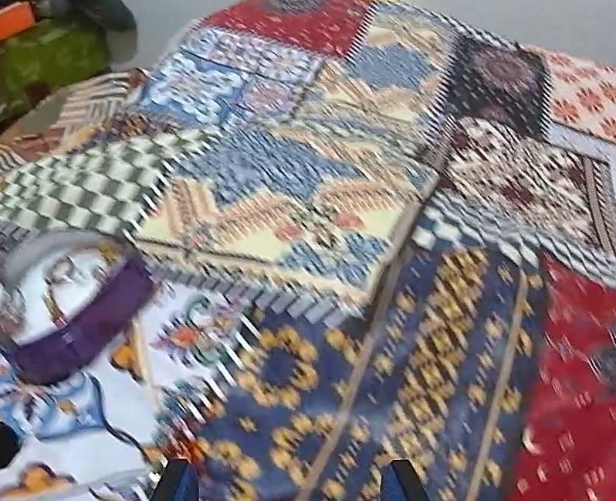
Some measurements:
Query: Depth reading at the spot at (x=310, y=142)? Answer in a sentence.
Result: I'd say 0.422 metres.
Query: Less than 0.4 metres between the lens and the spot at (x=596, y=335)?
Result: yes
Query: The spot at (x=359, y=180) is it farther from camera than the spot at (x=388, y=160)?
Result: no
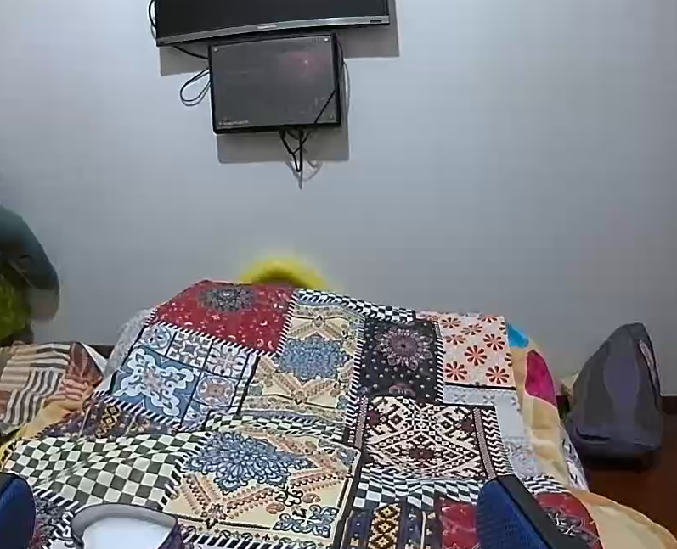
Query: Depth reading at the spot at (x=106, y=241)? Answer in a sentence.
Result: I'd say 1.748 metres.
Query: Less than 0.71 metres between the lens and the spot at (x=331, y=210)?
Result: no
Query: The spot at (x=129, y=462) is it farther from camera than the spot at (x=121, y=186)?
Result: no
